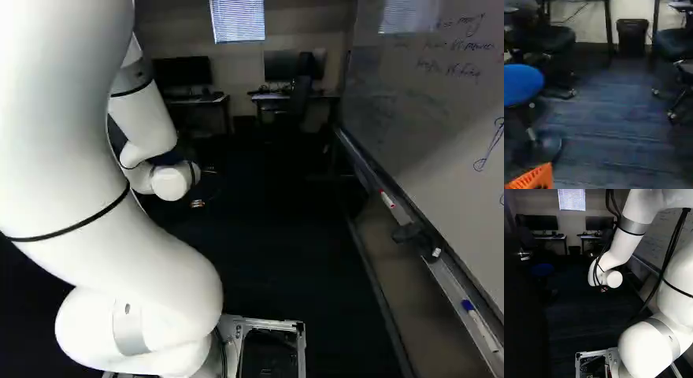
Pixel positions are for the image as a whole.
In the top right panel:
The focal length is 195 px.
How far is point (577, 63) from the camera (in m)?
2.33
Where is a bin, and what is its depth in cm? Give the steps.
Position in the image: (633, 36)
Endpoints: (618, 38), (645, 38)
Size in the image = 645 - 618 = 27 px
Actual size: about 31.8 cm
Depth = focal length * actual size / size in the image = 195 * 31.8 / 27 = 229.7 cm
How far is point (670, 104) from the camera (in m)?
1.67
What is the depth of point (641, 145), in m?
1.33
